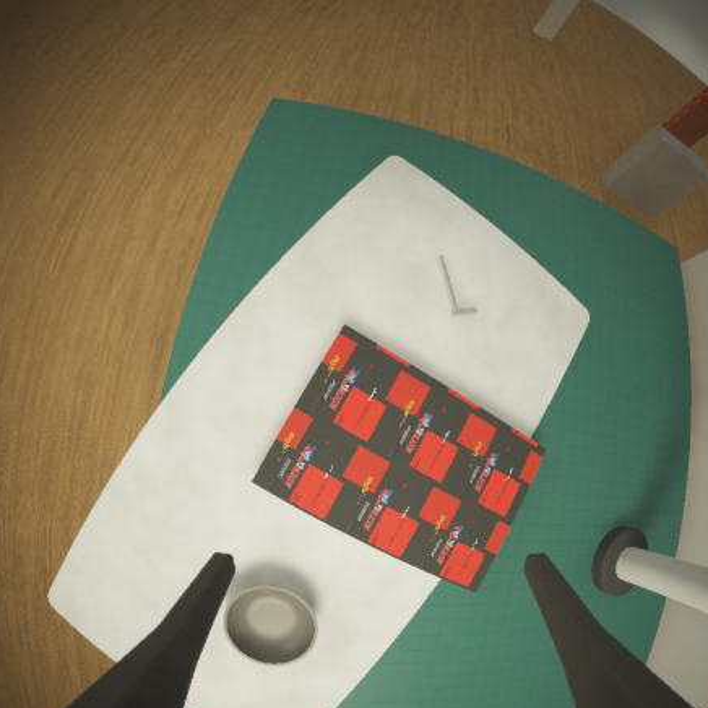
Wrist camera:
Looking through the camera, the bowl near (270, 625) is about thirty centimetres away.
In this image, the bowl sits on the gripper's left.
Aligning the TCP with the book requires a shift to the right.
